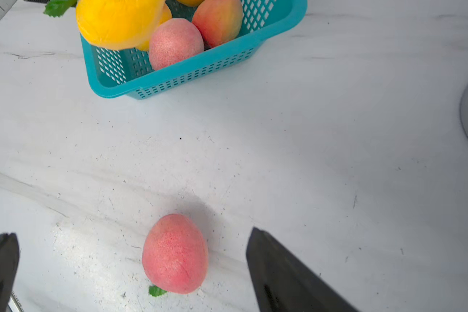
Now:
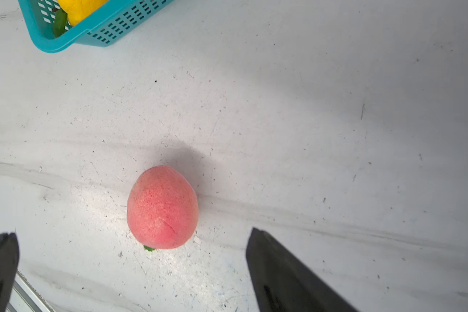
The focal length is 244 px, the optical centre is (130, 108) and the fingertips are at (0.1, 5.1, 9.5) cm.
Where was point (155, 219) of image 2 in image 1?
[173, 261]
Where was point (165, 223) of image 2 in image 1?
[182, 266]
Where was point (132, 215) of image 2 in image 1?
[150, 253]
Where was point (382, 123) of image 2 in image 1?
[371, 214]
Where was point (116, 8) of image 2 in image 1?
[162, 78]
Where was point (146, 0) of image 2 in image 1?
[185, 76]
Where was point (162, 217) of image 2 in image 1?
[179, 260]
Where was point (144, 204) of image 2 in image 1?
[164, 245]
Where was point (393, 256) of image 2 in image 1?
out of view
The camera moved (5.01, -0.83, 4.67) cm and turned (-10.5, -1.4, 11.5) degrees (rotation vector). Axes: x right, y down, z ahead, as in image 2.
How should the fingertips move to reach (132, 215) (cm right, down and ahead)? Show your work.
In image 1: (150, 253)
Lens distortion: small
Corrected for the turn = (150, 253) rotated by (10.5, 1.4, -11.5) degrees = (176, 192)
Disparity in x = 176 - 132 = 44 px
Pixels from centre = 176 - 130 = 46 px
Depth = (focal length * move right - pixels from centre * move ahead) / disparity = (244 * 5.01 - 46 * 4.67) / 44 = (1222.44 - 214.82) / 44 = 1007.62 / 44 = 22.9 cm
Right of the camera ~ 0.2 cm
Down from the camera ~ 9.4 cm
From the fingertips = (right, down, depth) - fingertips = (0.2, 9.4, 22.9) - (0.1, 5.1, 9.5) = (0.1, 4.3, 13.4) cm
Would closing now pinch that exact spot? no
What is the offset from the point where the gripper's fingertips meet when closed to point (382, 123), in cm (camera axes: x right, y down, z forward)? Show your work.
In image 1: (371, 214)
Lens distortion: small
Corrected for the turn = (371, 214) rotated by (10.5, 1.4, -11.5) degrees = (384, 118)
Disparity in y = 118 - 123 = -5 px, too small to triangulate
Depth by eye ~ 22.2 cm
Right of the camera ~ 23.1 cm
Down from the camera ~ 1.3 cm
From the fingertips = (right, down, depth) - fingertips = (23.1, 1.3, 22.2) - (0.1, 5.1, 9.5) = (23.0, -3.8, 12.7) cm
Would closing now pinch that exact spot? no
